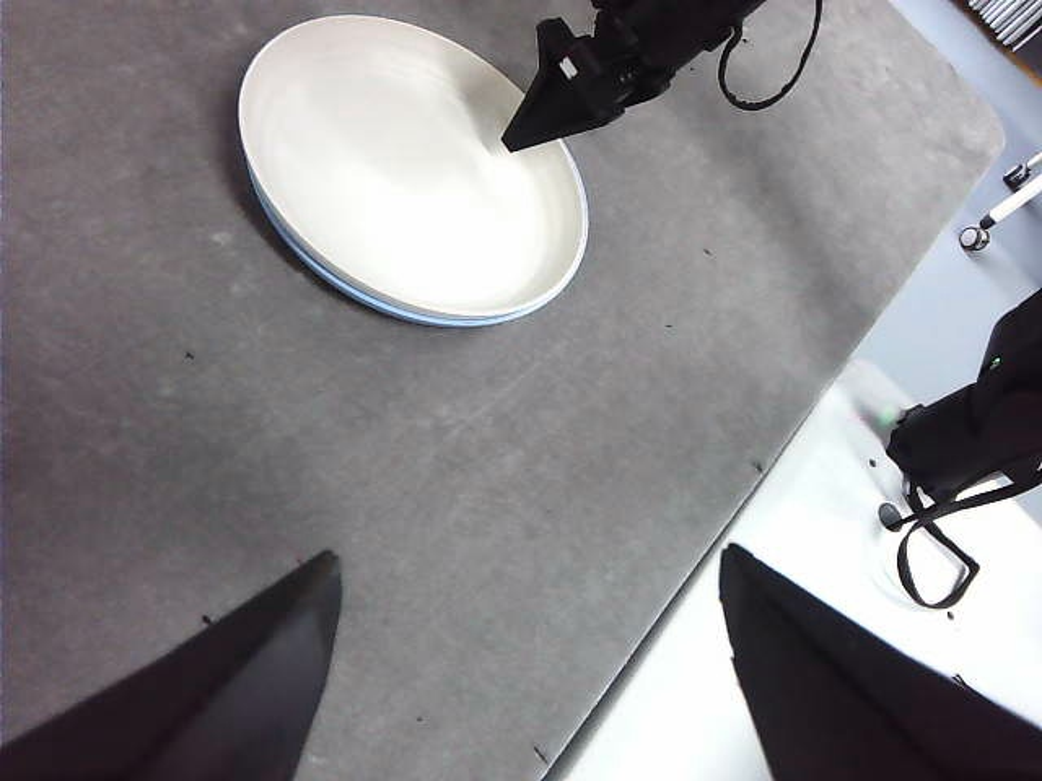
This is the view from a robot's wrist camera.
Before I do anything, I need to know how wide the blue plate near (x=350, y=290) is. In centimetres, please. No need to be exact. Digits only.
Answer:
21
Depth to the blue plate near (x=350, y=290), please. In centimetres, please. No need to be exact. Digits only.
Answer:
38
